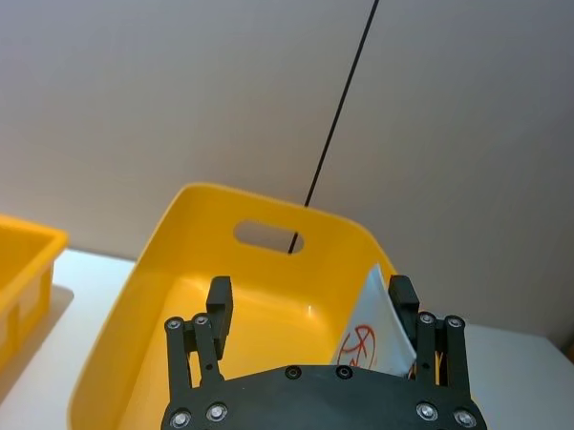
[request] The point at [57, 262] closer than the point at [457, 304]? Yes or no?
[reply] yes
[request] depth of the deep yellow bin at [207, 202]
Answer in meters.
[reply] 0.388
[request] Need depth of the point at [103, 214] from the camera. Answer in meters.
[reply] 0.406
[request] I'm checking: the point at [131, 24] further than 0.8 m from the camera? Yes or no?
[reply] no
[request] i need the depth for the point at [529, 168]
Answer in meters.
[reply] 0.435
